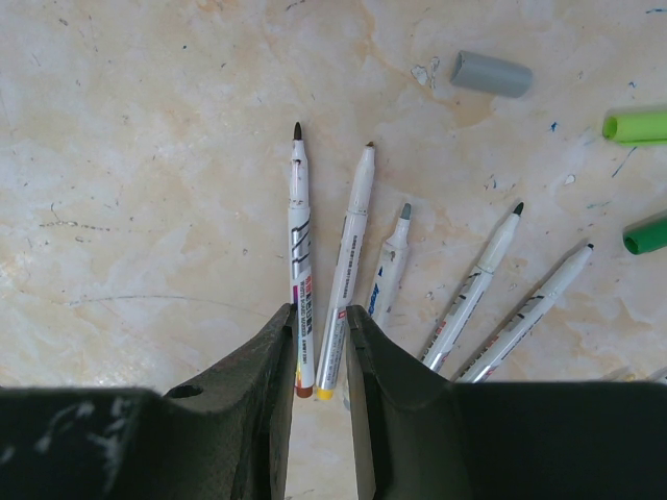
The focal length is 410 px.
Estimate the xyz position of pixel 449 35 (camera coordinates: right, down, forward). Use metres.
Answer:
(0.048, -0.089, 0.166)

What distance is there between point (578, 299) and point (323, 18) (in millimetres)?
179

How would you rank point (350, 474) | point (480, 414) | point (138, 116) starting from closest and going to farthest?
point (480, 414), point (138, 116), point (350, 474)

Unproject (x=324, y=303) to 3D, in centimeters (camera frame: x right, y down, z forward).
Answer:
(-0.4, 2.5, 20.3)

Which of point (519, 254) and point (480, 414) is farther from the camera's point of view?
point (519, 254)

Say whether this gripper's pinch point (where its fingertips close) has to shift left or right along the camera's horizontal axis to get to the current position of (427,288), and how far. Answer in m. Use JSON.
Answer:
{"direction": "right", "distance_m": 0.050}

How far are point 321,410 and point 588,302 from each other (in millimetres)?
151

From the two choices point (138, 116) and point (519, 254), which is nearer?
point (138, 116)

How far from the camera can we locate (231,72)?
169 millimetres

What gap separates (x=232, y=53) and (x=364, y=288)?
0.390 feet

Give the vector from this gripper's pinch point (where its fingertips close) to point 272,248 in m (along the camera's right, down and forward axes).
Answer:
(-0.025, -0.023, 0.045)

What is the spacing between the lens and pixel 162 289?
7.87 inches

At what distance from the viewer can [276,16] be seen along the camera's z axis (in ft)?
0.533

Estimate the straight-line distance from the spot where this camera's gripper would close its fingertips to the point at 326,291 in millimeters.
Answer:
52

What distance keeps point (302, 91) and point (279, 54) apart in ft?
0.055

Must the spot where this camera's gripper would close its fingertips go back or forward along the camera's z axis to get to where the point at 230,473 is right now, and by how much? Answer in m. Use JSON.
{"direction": "back", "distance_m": 0.090}

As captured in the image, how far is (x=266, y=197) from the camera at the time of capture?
186 mm

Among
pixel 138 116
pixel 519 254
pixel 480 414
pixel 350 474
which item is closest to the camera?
pixel 480 414

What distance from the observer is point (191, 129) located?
17.6 cm

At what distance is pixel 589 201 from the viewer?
0.620 ft

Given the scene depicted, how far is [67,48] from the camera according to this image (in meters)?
0.165

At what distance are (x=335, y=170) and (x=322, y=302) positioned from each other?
0.213ft

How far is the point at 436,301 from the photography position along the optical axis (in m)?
0.204

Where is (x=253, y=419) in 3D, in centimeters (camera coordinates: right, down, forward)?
(-1.3, 2.7, 6.5)

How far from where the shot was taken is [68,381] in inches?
8.52

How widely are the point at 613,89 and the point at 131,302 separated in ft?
0.793

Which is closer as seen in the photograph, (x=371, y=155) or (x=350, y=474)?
(x=371, y=155)
